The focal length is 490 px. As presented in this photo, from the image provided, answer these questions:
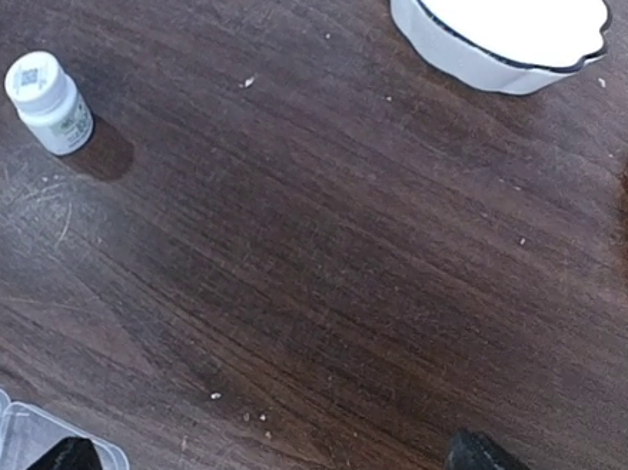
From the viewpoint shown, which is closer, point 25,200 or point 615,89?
point 25,200

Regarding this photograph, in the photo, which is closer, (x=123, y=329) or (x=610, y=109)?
(x=123, y=329)

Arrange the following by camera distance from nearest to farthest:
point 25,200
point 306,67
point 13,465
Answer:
point 13,465 → point 25,200 → point 306,67

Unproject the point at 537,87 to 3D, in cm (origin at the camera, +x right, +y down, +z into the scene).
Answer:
(12.3, -7.8, 23.9)

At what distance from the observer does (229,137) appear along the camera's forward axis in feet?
0.742

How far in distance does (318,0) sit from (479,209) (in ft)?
0.483

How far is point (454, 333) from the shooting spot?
213mm

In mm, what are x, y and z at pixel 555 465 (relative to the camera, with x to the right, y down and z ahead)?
(119, 112, 200)

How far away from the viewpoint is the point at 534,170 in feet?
0.794

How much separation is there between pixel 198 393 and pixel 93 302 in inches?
2.40

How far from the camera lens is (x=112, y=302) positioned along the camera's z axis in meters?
0.198

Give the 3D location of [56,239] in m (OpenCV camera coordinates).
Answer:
(-0.118, 0.003, 0.202)

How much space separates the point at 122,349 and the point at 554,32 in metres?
0.280

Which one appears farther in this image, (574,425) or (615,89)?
(615,89)

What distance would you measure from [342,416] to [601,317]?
144 millimetres

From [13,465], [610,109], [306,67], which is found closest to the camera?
[13,465]

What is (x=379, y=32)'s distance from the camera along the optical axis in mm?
255

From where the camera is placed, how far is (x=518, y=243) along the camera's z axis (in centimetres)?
22.9

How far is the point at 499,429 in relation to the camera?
0.202 meters

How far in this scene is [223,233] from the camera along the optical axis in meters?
0.213

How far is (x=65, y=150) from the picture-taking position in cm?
21.0

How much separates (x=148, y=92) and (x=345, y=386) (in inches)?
6.71

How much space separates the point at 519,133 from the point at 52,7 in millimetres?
281
